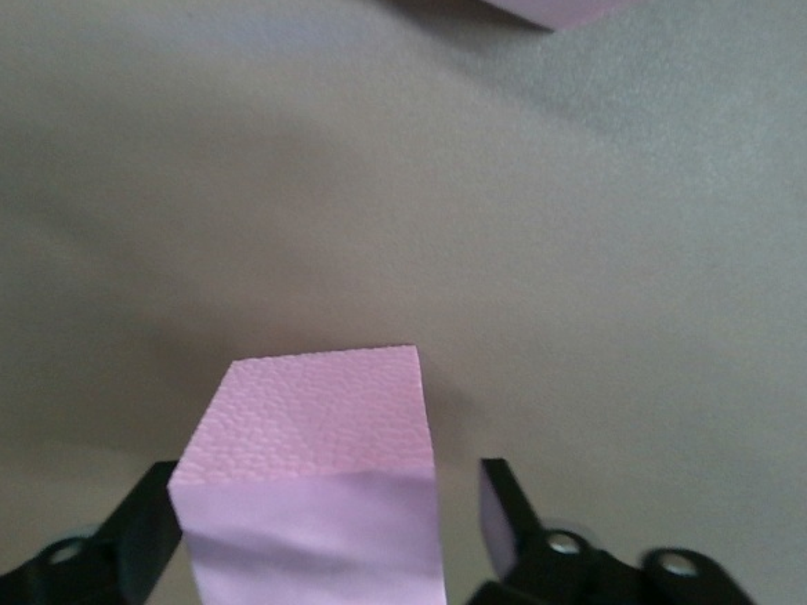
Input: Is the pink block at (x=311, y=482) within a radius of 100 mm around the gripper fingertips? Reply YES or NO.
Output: YES.
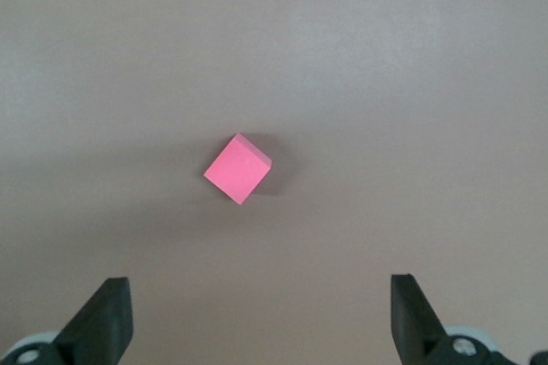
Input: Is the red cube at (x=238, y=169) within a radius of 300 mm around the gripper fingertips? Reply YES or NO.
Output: NO.
